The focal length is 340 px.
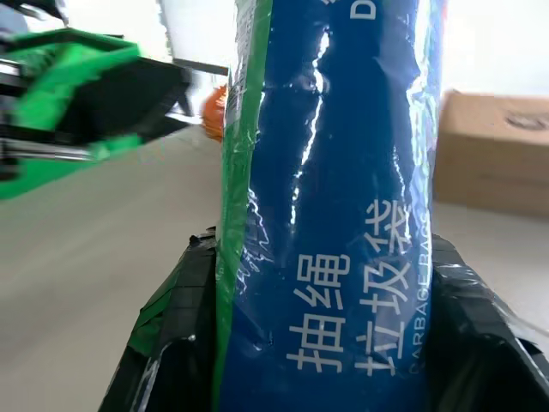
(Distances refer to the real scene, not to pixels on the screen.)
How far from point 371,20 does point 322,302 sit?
0.156ft

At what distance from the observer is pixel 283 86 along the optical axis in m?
0.057

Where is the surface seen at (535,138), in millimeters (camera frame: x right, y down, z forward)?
(238, -60, 298)

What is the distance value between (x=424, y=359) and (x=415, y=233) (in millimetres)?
23

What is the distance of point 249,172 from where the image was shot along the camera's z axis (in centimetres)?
5.8

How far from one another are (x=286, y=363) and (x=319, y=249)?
20mm

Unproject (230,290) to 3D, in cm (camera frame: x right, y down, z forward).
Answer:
(-0.7, 1.5, 6.0)

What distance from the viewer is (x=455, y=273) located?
6.6cm

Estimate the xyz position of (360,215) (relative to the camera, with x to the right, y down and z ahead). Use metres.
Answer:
(0.015, 0.002, 0.056)

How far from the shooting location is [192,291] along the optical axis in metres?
0.063

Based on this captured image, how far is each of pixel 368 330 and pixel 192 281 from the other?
0.109 feet

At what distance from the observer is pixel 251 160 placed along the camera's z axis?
0.058m

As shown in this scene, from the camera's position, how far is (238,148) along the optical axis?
60 mm

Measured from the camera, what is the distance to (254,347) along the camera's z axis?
5.8cm

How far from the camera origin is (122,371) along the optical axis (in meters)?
0.054

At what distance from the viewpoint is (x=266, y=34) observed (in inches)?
2.29
